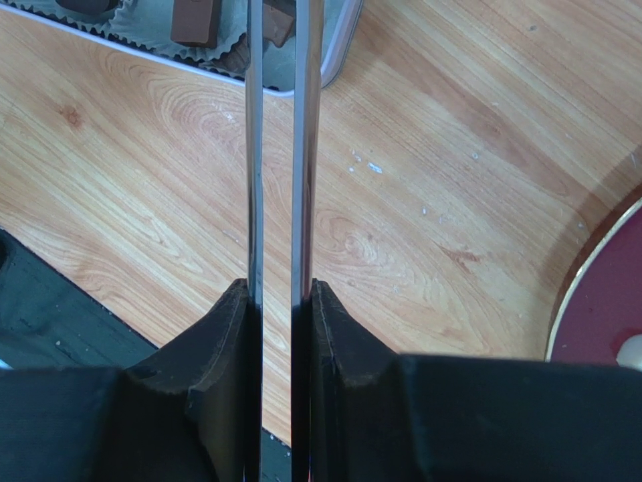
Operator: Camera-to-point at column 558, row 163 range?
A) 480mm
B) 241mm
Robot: B) 241mm
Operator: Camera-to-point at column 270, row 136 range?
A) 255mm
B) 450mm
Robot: A) 255mm
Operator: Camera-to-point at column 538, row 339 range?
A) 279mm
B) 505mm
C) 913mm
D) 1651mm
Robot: A) 279mm
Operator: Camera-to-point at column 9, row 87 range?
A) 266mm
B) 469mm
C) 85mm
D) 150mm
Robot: A) 266mm
